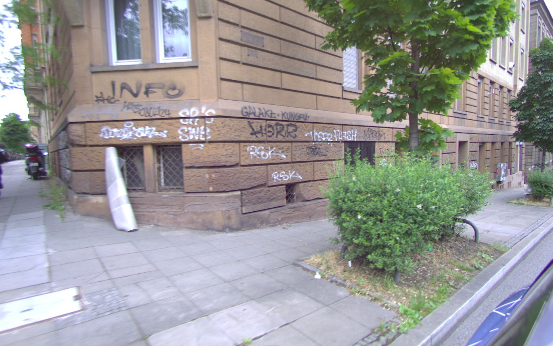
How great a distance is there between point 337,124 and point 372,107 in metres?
2.91

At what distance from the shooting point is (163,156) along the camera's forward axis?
563 cm

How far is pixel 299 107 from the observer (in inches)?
257

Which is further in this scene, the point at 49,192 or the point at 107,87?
the point at 49,192

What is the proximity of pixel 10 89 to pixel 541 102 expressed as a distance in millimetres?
17052

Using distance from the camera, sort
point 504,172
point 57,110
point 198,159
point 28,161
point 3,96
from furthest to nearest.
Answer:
1. point 504,172
2. point 28,161
3. point 57,110
4. point 3,96
5. point 198,159

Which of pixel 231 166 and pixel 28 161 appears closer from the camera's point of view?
pixel 231 166

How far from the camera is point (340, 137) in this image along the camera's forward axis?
24.0ft

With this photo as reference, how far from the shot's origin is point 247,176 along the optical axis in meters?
5.54

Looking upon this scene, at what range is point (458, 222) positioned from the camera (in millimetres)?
6882

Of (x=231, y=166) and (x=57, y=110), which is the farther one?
(x=57, y=110)

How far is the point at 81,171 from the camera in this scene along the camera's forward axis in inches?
216

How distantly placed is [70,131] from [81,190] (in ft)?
3.58

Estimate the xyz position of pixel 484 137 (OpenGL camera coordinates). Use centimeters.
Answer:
(1138, 164, -1536)

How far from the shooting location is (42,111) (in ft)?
22.0

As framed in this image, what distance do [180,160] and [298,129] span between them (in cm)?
262

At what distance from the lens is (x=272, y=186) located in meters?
5.95

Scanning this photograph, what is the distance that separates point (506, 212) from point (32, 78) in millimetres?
12378

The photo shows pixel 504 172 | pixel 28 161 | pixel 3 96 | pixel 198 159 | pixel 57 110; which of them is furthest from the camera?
pixel 504 172

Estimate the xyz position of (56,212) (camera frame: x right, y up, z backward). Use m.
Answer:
(-4.17, -0.80, -5.52)

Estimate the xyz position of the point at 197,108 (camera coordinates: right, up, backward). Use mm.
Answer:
(-1354, 1066, -5150)

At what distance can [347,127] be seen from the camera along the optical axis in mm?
7518

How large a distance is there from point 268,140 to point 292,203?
152 cm
